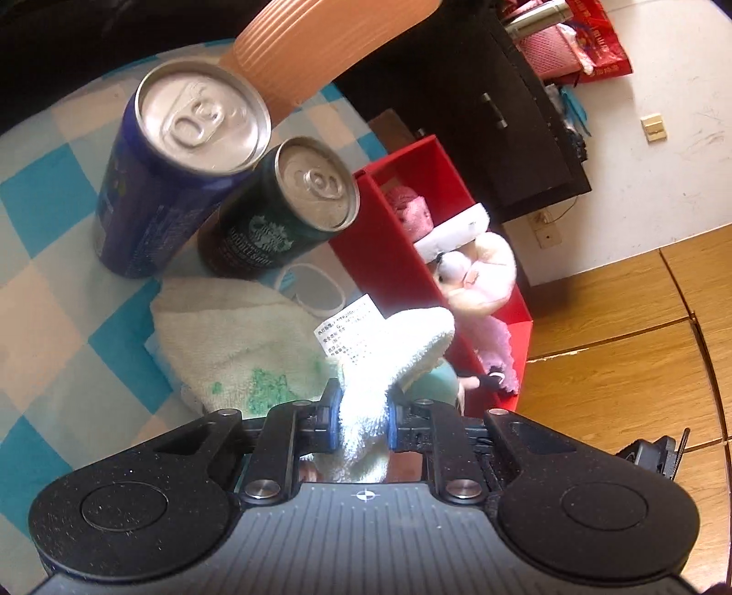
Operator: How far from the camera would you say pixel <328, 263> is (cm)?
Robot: Around 27.7 cm
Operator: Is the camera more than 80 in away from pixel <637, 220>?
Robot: Nope
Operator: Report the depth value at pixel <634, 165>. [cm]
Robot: Around 80.2 cm
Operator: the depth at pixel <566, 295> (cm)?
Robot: Around 108.3 cm
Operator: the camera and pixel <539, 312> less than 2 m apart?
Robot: Yep
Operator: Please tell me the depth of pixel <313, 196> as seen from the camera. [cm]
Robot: Around 15.4 cm
